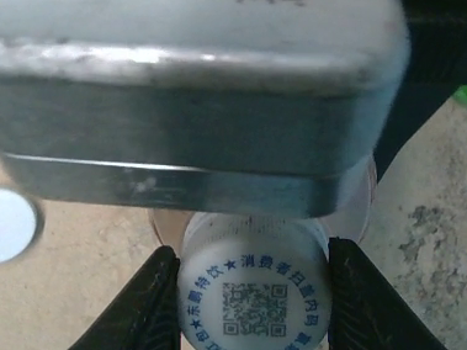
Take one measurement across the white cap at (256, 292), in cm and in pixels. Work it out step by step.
Real span ≈ 2.7 cm
Endpoints: (179, 292), (329, 292)
Span in the image = 329 - 179 = 150 px
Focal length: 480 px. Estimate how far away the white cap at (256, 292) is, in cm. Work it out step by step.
Depth = focal length × real span / span in the image = 480 × 2.7 / 150 = 8.6 cm
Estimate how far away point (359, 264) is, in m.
0.09
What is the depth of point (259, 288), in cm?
8.2
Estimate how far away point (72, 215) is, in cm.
27.3
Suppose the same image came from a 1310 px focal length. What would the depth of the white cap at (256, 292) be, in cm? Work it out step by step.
Depth = focal length × real span / span in the image = 1310 × 2.7 / 150 = 23.6 cm
